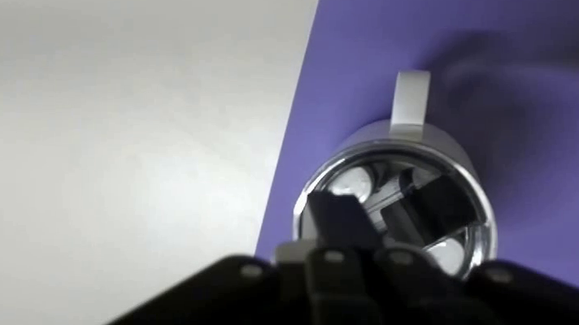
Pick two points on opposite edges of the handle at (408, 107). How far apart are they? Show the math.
Real span ≈ 3.1 cm
Edges: (404, 137), (414, 70)
Apparent span = √((414 - 404)² + (137 - 70)²) = 68 px
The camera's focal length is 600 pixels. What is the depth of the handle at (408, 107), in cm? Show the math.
Depth = focal length × real span / apparent span = 600 × 3.1 / 68 = 27.4 cm
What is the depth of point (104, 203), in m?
0.420
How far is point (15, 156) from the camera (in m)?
0.437
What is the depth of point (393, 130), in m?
0.268
